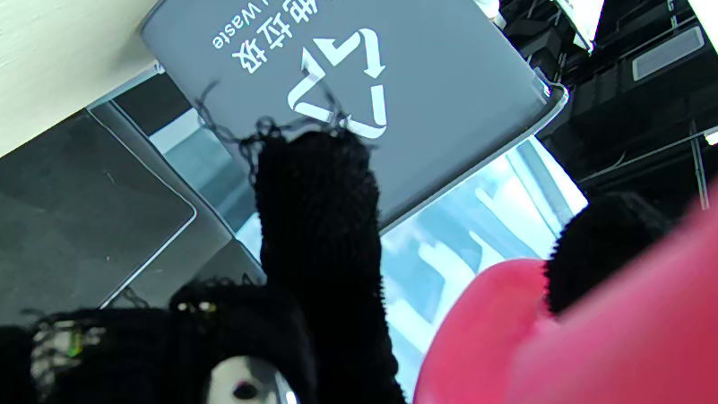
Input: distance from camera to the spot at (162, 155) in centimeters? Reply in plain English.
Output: The picture puts the spot at (162, 155) at a depth of 54.0 centimeters.
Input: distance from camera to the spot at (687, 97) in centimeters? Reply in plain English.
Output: The picture puts the spot at (687, 97) at a depth of 384.4 centimeters.
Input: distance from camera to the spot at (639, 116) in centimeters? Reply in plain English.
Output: The picture puts the spot at (639, 116) at a depth of 400.2 centimeters.
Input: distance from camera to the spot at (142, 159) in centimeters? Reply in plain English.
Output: The picture puts the spot at (142, 159) at a depth of 51.9 centimeters.
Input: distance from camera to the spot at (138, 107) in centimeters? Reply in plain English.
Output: The picture puts the spot at (138, 107) at a depth of 55.2 centimeters.
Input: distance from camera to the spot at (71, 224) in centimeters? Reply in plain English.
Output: The picture puts the spot at (71, 224) at a depth of 43.0 centimeters.
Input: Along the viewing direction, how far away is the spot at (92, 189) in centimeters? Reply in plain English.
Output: In camera coordinates, the spot at (92, 189) has a depth of 46.2 centimeters.
